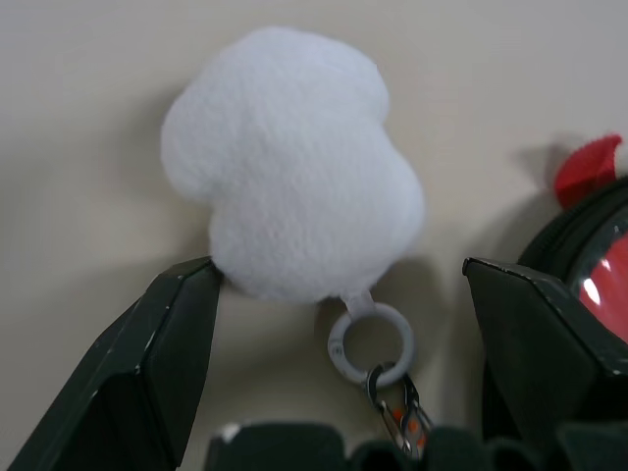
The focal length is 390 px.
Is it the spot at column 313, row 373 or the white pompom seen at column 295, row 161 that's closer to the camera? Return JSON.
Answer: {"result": "white pompom seen at column 295, row 161"}
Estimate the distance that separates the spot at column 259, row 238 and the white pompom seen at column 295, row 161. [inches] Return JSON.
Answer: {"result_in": 0.7}
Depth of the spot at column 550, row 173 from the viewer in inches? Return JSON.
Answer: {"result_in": 5.2}
